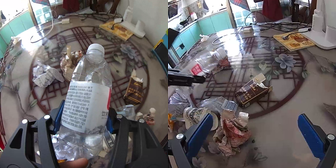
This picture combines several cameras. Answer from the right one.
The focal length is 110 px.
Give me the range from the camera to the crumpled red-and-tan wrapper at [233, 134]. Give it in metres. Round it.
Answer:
0.17 m
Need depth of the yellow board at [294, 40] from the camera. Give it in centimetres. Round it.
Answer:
40 cm
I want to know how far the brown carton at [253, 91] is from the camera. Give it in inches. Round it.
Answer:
9 in
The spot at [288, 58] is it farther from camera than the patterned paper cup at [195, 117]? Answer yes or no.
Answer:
yes
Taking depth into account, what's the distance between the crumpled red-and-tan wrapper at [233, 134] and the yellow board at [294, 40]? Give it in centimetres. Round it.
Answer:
42 cm
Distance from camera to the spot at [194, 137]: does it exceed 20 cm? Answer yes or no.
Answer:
no
